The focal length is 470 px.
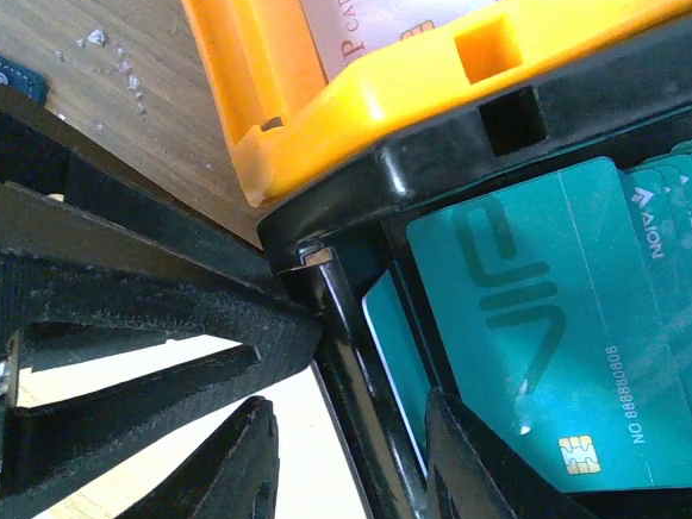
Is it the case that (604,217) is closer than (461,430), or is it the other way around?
(461,430)

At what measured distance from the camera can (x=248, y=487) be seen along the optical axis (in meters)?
0.08

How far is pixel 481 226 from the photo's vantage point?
0.393 ft

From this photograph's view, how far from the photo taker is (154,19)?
14.7cm

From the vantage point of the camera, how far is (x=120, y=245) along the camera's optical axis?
0.07 metres

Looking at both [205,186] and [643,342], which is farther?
[205,186]

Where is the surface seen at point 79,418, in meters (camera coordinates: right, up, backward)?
(-0.052, -0.031, -0.090)

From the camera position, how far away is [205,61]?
111mm

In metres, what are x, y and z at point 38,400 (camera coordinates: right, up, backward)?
(-0.118, -0.054, -0.177)

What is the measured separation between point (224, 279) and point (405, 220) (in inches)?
2.19

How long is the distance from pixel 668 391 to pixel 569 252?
1.68 inches

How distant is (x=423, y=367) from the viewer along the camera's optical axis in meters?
0.12

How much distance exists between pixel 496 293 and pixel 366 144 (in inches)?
2.84

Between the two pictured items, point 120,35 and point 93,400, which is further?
point 120,35

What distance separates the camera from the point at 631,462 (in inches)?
4.68

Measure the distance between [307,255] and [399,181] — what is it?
1.70 inches

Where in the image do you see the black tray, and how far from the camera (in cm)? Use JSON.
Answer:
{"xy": [587, 104], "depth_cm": 5.4}

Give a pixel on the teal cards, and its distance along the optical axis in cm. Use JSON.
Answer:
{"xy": [528, 318], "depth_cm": 12.0}

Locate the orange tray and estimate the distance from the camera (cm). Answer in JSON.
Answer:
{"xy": [241, 80], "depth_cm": 10.7}

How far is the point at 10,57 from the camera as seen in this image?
160mm
